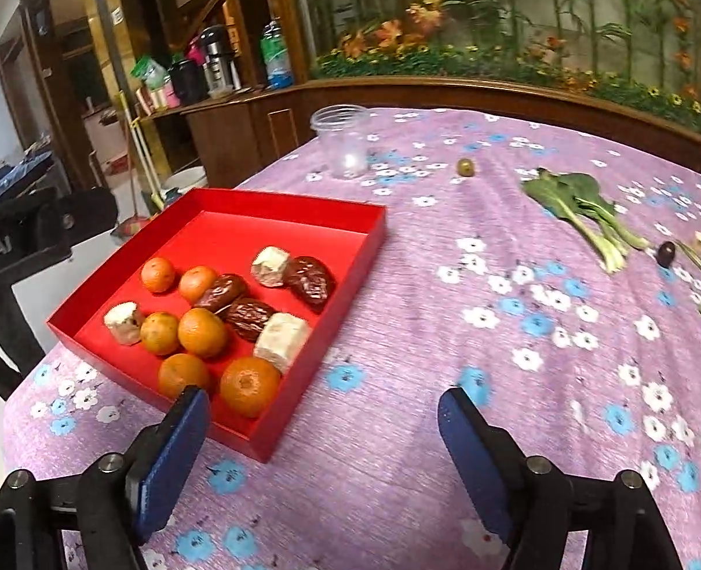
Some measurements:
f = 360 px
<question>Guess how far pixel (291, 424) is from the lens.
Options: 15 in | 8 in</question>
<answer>8 in</answer>
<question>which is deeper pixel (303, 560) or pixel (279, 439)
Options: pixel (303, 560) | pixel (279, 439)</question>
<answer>pixel (279, 439)</answer>
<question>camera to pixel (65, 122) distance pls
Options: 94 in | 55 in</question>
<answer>94 in</answer>
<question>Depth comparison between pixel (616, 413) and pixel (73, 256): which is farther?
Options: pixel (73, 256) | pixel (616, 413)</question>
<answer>pixel (73, 256)</answer>
